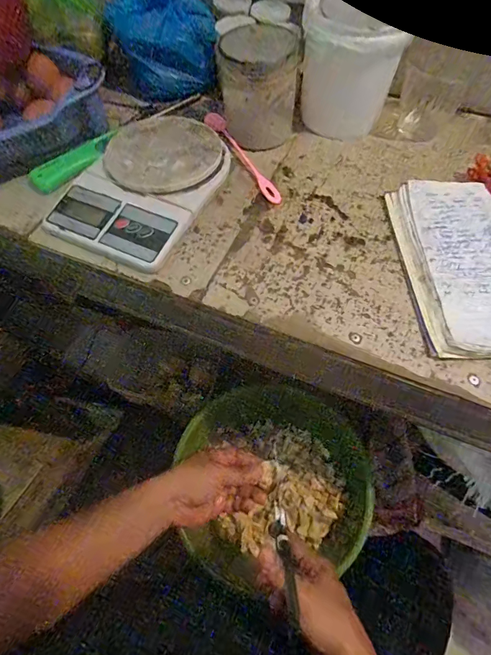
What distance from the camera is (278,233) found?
1.356ft

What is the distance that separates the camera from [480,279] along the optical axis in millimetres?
367

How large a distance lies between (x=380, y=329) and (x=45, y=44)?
21.85 inches

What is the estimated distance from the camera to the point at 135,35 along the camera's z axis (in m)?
0.517

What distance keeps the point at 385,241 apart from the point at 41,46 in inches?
19.76

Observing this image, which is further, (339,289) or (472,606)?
(472,606)

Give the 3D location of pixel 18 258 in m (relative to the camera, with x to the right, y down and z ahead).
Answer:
(-0.353, -0.108, 0.583)

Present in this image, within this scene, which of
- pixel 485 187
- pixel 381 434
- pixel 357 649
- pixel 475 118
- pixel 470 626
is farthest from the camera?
pixel 470 626

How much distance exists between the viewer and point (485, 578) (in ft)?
2.505

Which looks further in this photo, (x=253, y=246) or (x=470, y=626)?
(x=470, y=626)

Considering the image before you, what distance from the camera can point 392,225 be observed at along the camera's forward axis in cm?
41.4

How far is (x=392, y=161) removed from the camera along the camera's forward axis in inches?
18.58

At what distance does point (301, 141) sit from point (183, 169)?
174mm

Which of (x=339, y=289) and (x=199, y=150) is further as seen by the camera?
(x=199, y=150)

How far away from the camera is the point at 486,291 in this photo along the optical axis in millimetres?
360

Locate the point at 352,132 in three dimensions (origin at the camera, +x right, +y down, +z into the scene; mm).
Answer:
(140, -256, 491)

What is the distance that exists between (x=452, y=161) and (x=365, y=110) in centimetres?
12.5

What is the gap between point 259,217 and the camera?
0.427 metres

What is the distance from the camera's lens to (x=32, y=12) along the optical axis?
0.488 meters

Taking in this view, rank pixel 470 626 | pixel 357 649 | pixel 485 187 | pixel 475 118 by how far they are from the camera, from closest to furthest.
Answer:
pixel 357 649 < pixel 485 187 < pixel 475 118 < pixel 470 626

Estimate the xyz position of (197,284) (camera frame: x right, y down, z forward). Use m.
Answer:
(-0.048, -0.043, 0.379)

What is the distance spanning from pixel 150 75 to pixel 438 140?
40.2 cm

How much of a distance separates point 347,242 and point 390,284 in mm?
68
